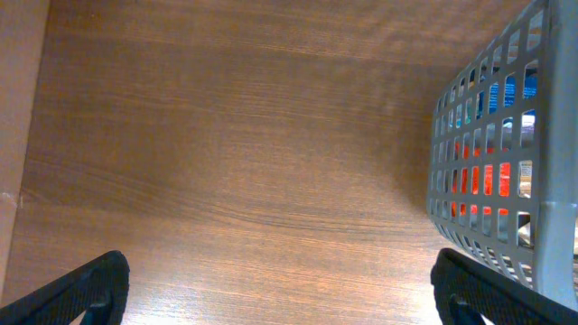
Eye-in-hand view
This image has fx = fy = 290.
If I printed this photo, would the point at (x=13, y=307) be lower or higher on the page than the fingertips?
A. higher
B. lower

B

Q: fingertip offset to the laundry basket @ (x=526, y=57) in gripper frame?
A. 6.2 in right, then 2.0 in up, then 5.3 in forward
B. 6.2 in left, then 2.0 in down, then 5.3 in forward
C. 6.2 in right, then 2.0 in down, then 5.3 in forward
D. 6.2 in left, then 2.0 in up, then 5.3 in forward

A

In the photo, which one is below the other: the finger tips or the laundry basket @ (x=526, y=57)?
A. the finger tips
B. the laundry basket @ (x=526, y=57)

A

